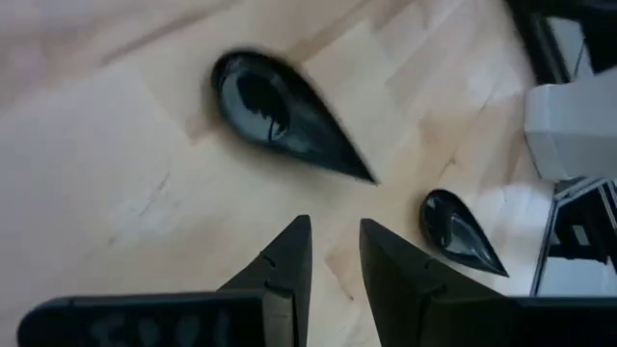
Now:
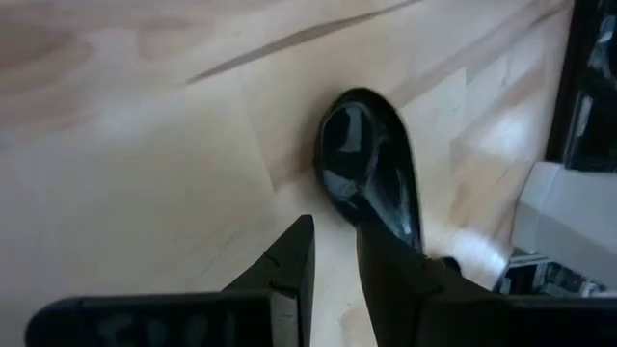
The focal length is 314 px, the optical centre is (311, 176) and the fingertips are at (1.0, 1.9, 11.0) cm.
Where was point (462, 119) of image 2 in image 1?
[389, 60]
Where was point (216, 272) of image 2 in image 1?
[157, 211]
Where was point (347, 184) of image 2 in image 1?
[269, 130]
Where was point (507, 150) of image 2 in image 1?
[475, 86]
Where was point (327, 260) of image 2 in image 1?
[278, 198]
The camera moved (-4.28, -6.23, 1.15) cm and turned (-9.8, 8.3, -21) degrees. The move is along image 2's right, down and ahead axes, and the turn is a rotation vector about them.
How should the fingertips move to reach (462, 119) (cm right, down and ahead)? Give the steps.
Match in image 1: (389, 60)
Lens distortion: small
Without the rotation = (389, 60) rotated by (9.8, -8.3, 21) degrees = (394, 31)
Disparity in y = 31 − 119 = -88 px
Pixels from centre = 31 − 176 = -145 px
Depth = (focal length × move down − pixels from centre × move ahead) ÷ disparity = (314 × (-6.23) − (-145) × 1.15) ÷ (-88) = (-1956.22 − (-166.75)) ÷ (-88) = -1789.47 ÷ (-88) = 20.3 cm
Right of the camera = (x − centre x) × depth ÷ focal length = (462 − 311) × 20.3 ÷ 314 = 9.8 cm
Down from the camera = (y − centre y) × depth ÷ focal length = (119 − 176) × 20.3 ÷ 314 = -3.7 cm
Offset = (right, down, depth) − fingertips = (9.8, -3.7, 20.3) − (1.0, 1.9, 11.0) = (8.8, -5.6, 9.3) cm
Would the fingertips close on that exact spot? no
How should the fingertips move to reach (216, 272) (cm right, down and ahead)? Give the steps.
Match in image 1: (157, 211)
Lens distortion: small
Without the rotation = (157, 211) rotated by (9.8, -8.3, 21) degrees = (102, 87)
Disparity in y = 87 − 272 = -185 px
Pixels from centre = 87 − 176 = -89 px
Depth = (focal length × move down − pixels from centre × move ahead) ÷ disparity = (314 × (-6.23) − (-89) × 1.15) ÷ (-185) = (-1956.22 − (-102.35)) ÷ (-185) = -1853.87 ÷ (-185) = 10.0 cm
Right of the camera = (x − centre x) × depth ÷ focal length = (216 − 311) × 10.0 ÷ 314 = -3.0 cm
Down from the camera = (y − centre y) × depth ÷ focal length = (272 − 176) × 10.0 ÷ 314 = 3.1 cm
Offset = (right, down, depth) − fingertips = (-3.0, 3.1, 10.0) − (1.0, 1.9, 11.0) = (-4.0, 1.2, -1.0) cm
Would the fingertips close on that exact spot? maybe
